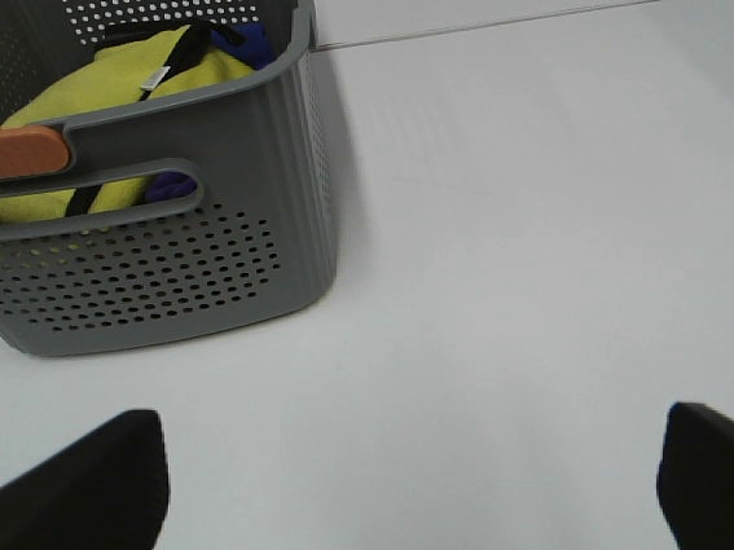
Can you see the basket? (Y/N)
Y

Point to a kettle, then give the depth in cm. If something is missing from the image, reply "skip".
skip

